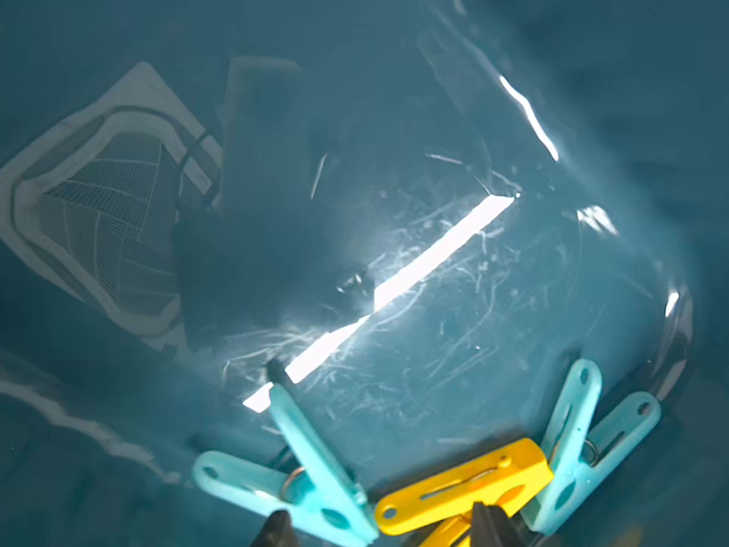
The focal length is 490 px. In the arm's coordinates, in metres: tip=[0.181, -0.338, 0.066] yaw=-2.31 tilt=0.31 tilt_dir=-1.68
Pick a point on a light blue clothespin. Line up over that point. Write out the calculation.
Light blue clothespin: pixel (320, 482)
Where the gripper would land: (332, 386)
Offset right in the picture ~ -0.005 m
Offset up in the picture ~ -0.027 m
Picture right, in the arm's axes = (cos(yaw), sin(yaw)) = (cos(-2.31), sin(-2.31)) = (-0.674, -0.739)
Picture up, in the arm's axes = (-sin(yaw), cos(yaw)) = (0.739, -0.674)
Move = offset right * picture right + offset up * picture up = -0.005 * (-0.674, -0.739) + (-0.027) * (0.739, -0.674) = (-0.017, 0.022) m
Goal = tip + move = (0.181, -0.338) + (-0.017, 0.022) = (0.164, -0.316) m
Distance to move = sqrt((-0.017)**2 + 0.022**2) = 0.028 m
Lined up before the move (within 0.02 m)? 0.028 >= 0.02, so no
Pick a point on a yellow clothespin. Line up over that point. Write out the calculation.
Yellow clothespin: pixel (463, 484)
Where the gripper would land: (332, 386)
Offset right in the picture ~ 0.042 m
Offset up in the picture ~ -0.040 m
Picture right, in the arm's axes = (cos(yaw), sin(yaw)) = (cos(-2.31), sin(-2.31)) = (-0.674, -0.739)
Picture up, in the arm's axes = (-sin(yaw), cos(yaw)) = (0.739, -0.674)
Move = offset right * picture right + offset up * picture up = 0.042 * (-0.674, -0.739) + (-0.040) * (0.739, -0.674) = (-0.058, -0.004) m
Goal = tip + move = (0.181, -0.338) + (-0.058, -0.004) = (0.123, -0.342) m
Distance to move = sqrt((-0.058)**2 + (-0.004)**2) = 0.058 m
Lined up before the move (within 0.02 m)? 0.058 >= 0.02, so no
